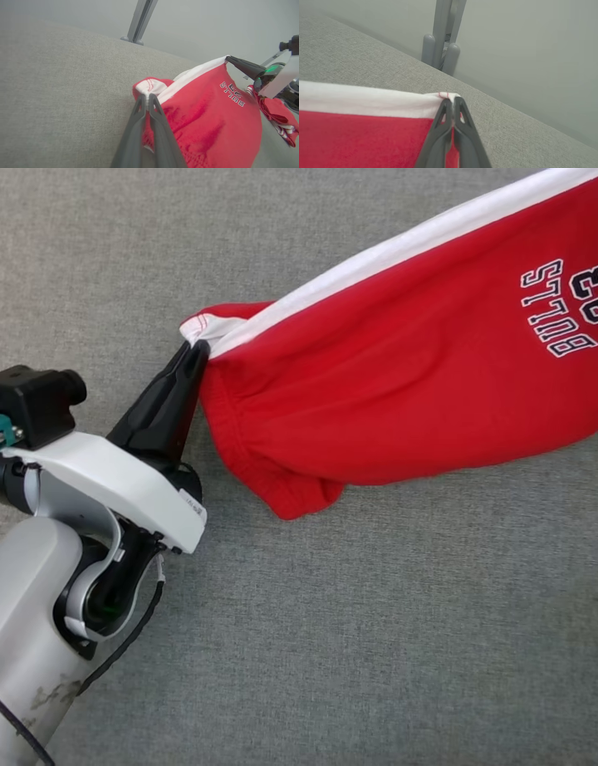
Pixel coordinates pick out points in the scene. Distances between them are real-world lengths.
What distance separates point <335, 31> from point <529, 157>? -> About 287 millimetres.
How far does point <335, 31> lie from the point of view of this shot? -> About 233 millimetres.
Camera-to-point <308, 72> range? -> About 170 millimetres.
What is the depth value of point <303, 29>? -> About 224 millimetres.
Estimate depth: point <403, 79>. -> About 191 millimetres.
